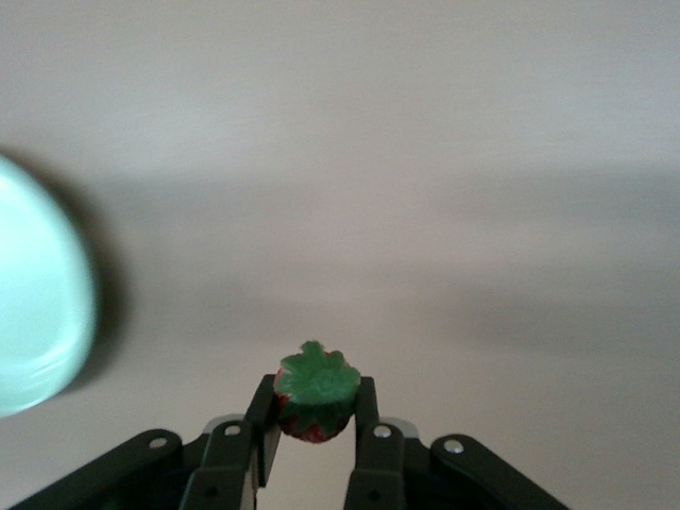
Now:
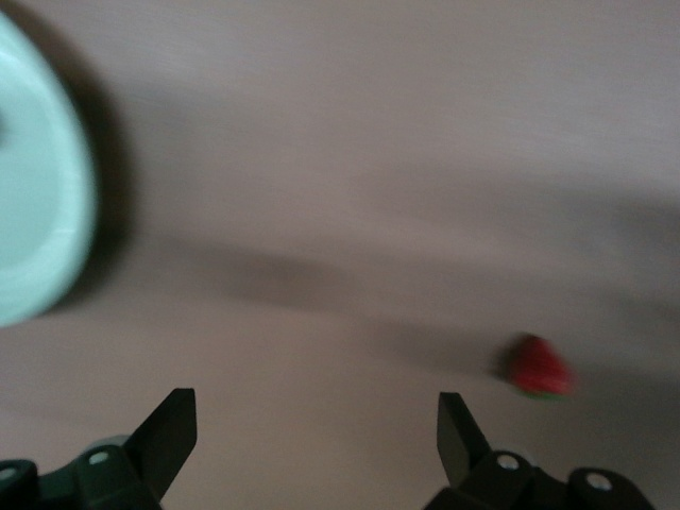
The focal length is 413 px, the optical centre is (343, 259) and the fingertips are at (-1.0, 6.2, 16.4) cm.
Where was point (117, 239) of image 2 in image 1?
[116, 317]
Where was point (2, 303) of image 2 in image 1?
[25, 390]
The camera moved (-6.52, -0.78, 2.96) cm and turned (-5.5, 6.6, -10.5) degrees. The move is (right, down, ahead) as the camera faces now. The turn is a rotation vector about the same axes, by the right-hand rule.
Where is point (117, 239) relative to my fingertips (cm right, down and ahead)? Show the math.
In image 1: (116, 317)
Lens distortion: small
Corrected for the turn = (116, 317) rotated by (5.5, -6.6, 10.5) degrees = (47, 230)
Shift in x = 47 - 117 = -70 px
Pixels from centre = 47 - 343 = -296 px
Depth = (focal length * move right - pixels from centre * move ahead) / shift = (413 * (-6.52) - (-296) * 2.96) / (-70) = (-2692.76 - (-876.16)) / (-70) = -1816.6 / (-70) = 26.0 cm
Right of the camera = (x - centre x) * depth / focal length = (117 - 343) * 26.0 / 413 = -14.2 cm
Down from the camera = (y - centre y) * depth / focal length = (239 - 259) * 26.0 / 413 = -1.3 cm
From the fingertips = (right, down, depth) - fingertips = (-14.2, -1.3, 26.0) - (-1.0, 6.2, 16.4) = (-13.2, -7.5, 9.6) cm
Would closing now pinch that exact spot? no
